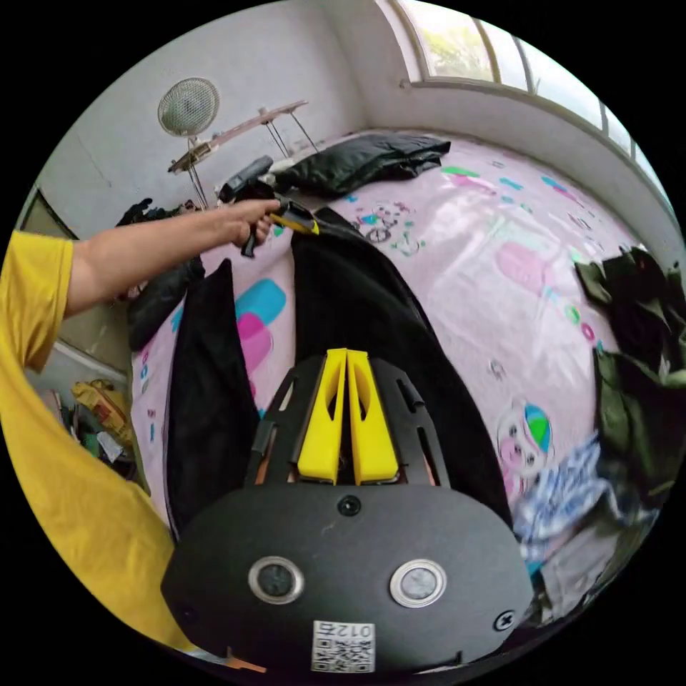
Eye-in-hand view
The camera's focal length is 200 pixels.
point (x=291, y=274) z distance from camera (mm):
376
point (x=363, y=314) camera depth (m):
0.265
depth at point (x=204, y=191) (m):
0.680
